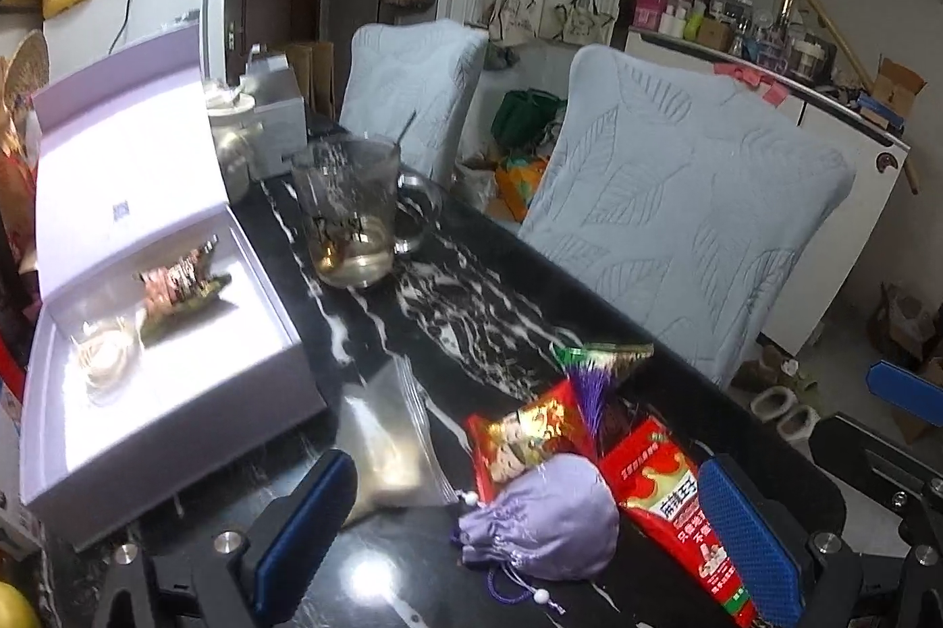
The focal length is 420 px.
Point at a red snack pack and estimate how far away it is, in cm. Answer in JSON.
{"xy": [549, 426], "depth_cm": 21.1}
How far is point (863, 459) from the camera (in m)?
0.088
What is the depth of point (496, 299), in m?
0.340
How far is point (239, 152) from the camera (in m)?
0.358
